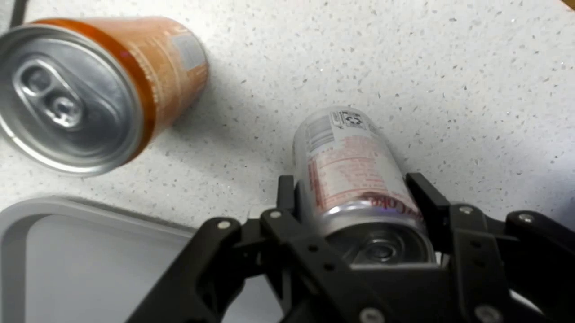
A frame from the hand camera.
Work out how far the spot at pixel x=436, y=183 is from the silver-grey can @ x=352, y=166. [centimetres]
Answer: Approximately 12.9cm
Tell me the distance from the camera to the spot at pixel x=25, y=180. [centimetres]
Answer: Approximately 24.0cm
Tell which is farther away: the spot at pixel x=216, y=77 or the spot at pixel x=269, y=224.
Answer: The spot at pixel x=216, y=77
Pick the nearer of the silver-grey can @ x=352, y=166 and the spot at pixel x=42, y=299.
Answer: The silver-grey can @ x=352, y=166
Guess how far the spot at pixel x=451, y=46 is from the lens. [centimetres]
Answer: Approximately 20.6cm
What's the z-distance of the spot at pixel x=436, y=183 from the camera, in centimetres?
Answer: Approximately 24.6cm
distance from camera to the spot at pixel x=216, y=214, in centimetres?
Answer: Approximately 25.4cm
